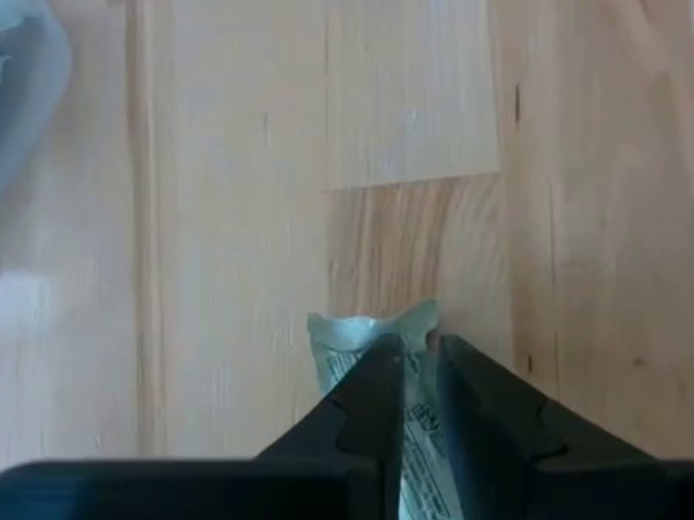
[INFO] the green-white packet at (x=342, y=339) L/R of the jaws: Left
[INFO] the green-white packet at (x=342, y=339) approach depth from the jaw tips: 0.010 meters
